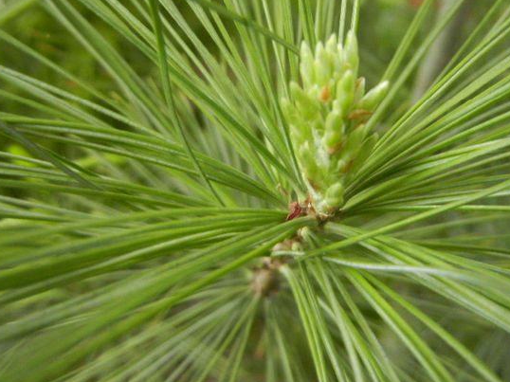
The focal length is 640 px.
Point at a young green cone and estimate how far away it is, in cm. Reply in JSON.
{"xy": [329, 118], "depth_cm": 10.3}
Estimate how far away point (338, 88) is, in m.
0.102
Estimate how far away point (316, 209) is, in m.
0.118
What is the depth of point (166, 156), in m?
0.113
